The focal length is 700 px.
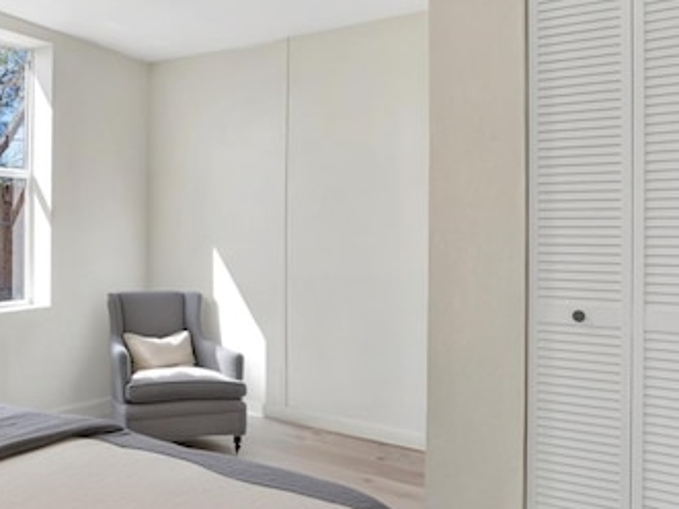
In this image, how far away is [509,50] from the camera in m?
2.87

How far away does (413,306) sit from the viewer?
4399 mm

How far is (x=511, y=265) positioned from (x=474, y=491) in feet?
3.02

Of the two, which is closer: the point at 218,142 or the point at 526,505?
the point at 526,505

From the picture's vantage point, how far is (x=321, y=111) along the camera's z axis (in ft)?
15.3

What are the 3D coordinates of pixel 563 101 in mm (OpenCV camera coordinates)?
(848, -595, 2845)

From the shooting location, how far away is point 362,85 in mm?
4529

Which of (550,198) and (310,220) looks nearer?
(550,198)

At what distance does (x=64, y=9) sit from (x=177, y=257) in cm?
200

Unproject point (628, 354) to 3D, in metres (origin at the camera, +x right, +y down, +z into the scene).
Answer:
(1.04, 0.36, 2.78)

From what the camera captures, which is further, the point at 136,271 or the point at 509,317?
the point at 136,271

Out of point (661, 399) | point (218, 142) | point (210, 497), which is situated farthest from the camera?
point (218, 142)

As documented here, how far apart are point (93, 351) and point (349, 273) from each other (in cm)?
187

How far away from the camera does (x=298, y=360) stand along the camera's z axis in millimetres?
4817

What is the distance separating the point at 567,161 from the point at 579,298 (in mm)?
529

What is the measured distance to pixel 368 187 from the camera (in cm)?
453

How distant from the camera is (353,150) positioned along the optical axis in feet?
15.0

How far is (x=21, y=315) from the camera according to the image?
13.8ft

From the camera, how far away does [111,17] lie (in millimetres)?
4154

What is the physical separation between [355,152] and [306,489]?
280 cm

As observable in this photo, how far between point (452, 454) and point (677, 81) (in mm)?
1649

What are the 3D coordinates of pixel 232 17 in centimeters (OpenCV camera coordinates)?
(-67, -148, 427)

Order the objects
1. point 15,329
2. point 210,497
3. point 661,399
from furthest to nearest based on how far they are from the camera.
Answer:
point 15,329
point 661,399
point 210,497
